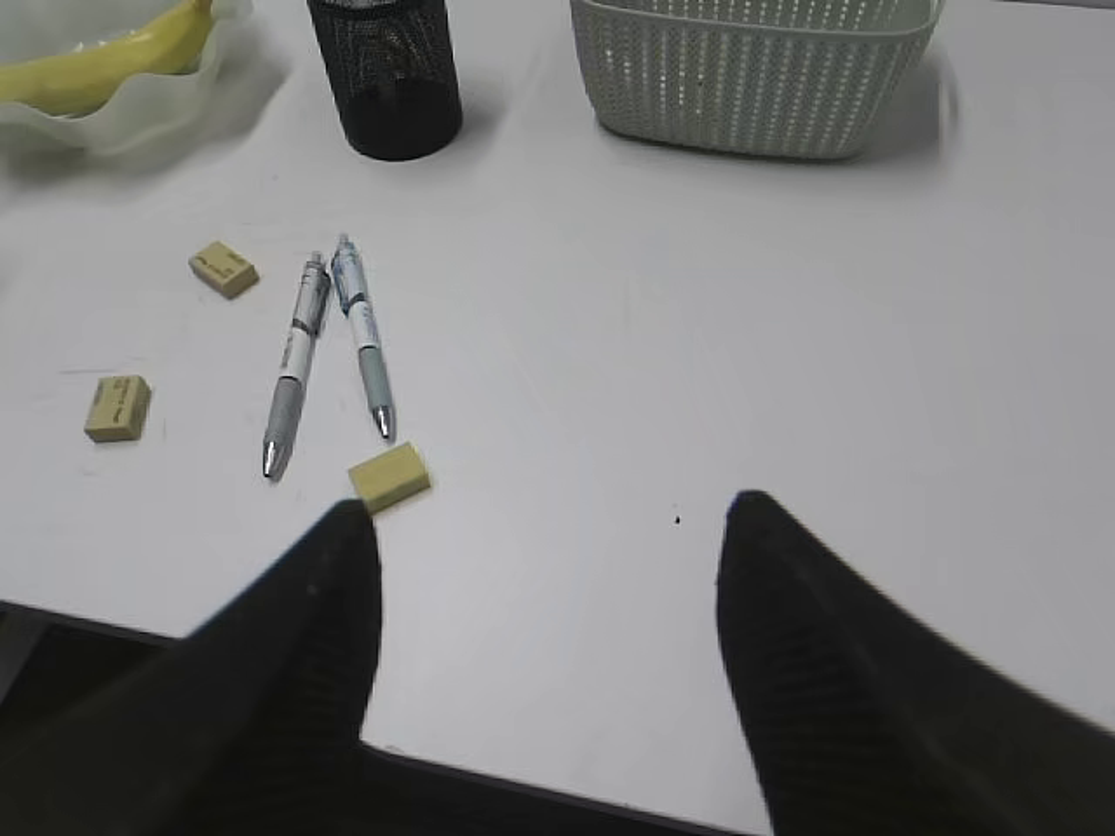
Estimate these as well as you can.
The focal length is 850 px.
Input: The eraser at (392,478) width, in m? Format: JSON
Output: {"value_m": 0.029}
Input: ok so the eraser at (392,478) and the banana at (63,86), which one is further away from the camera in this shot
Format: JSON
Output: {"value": "banana"}
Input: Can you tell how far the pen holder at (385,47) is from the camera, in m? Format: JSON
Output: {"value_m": 0.459}
